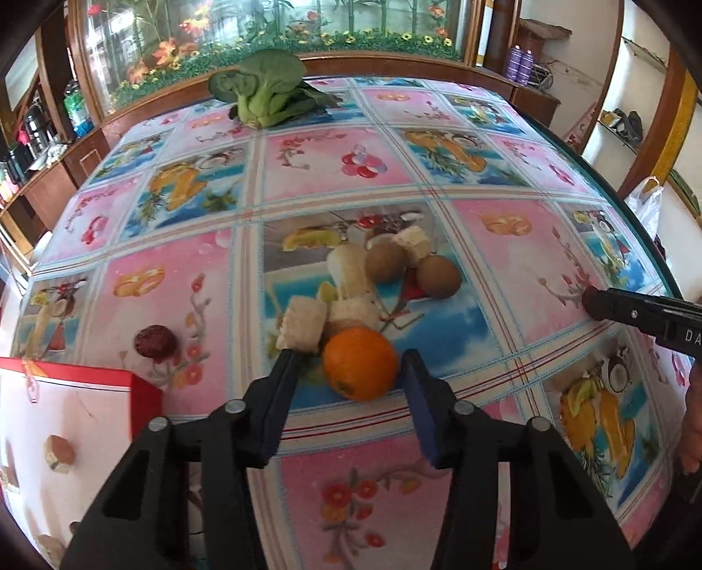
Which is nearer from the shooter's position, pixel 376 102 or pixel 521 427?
pixel 521 427

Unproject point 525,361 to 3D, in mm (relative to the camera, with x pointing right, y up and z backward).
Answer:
(101, -41, -125)

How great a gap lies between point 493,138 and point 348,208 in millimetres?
265

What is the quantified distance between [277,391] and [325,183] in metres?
0.17

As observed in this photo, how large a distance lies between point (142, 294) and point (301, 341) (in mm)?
125

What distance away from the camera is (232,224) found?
17.7cm

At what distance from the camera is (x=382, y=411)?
0.373 feet

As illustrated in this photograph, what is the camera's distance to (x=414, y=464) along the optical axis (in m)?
0.10

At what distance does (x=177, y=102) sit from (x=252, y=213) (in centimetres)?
109.3

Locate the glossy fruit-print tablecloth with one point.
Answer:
(505,263)

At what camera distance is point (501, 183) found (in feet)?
0.72

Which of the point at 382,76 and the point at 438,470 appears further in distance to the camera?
the point at 382,76

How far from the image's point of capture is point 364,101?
1.052 feet

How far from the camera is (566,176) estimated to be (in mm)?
255

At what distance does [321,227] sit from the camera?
0.17m

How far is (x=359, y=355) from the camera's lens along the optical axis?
10.0 cm

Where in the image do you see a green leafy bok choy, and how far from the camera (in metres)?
[263, 94], 0.235 metres

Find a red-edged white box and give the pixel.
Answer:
(66,417)

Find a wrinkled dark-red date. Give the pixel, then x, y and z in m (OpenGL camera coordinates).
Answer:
(156,342), at (-0.103, -0.029, -0.117)

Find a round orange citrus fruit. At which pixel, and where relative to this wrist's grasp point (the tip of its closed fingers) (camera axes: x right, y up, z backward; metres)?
(360,363), offset (0.005, 0.007, 0.031)

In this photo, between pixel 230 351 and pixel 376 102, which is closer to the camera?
pixel 230 351

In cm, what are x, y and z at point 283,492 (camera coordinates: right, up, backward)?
(-2.9, -8.9, -9.1)
